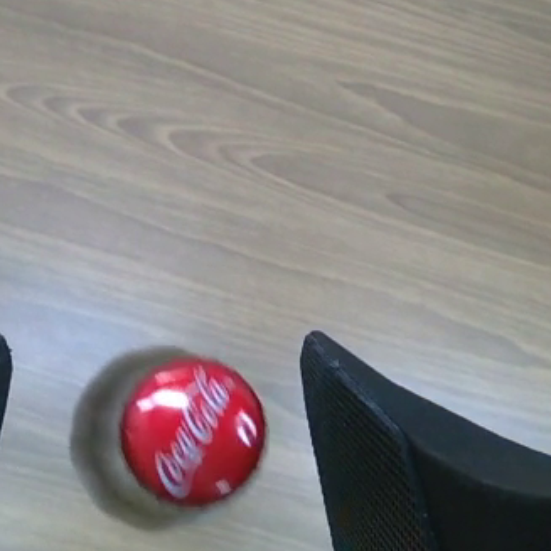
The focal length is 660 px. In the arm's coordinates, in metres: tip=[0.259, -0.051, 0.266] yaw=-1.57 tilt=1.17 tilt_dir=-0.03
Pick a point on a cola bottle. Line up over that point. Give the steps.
Cola bottle: at (169, 425)
Where the gripper would land: (132, 422)
Gap right in the image ~ 0.002 m
Gap up in the image ~ -0.019 m
Image right, in the arm's axes = (cos(yaw), sin(yaw)) = (cos(-1.57), sin(-1.57)) = (0.001, -1.000)
Image up, in the arm's axes = (-sin(yaw), cos(yaw)) = (1.000, 0.001)
Move = gap right * image right + gap up * image up = 0.002 * (0.001, -1.000) + (-0.019) * (1.000, 0.001) = (-0.019, -0.002) m
Target = tip + move = (0.259, -0.051) + (-0.019, -0.002) = (0.240, -0.053) m
Distance to move = sqrt((-0.019)**2 + (-0.002)**2) = 0.019 m
Lined up already (within 0.02 m)? 0.019 < 0.02, so yes
